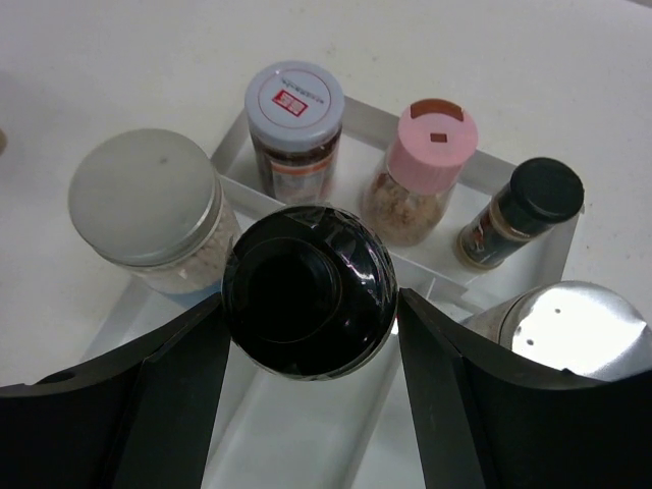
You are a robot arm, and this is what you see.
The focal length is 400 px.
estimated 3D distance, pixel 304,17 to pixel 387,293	36.9 cm
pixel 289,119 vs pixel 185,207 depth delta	8.3 cm
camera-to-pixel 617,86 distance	38.9 cm
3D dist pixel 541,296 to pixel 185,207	14.1 cm
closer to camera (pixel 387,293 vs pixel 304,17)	pixel 387,293
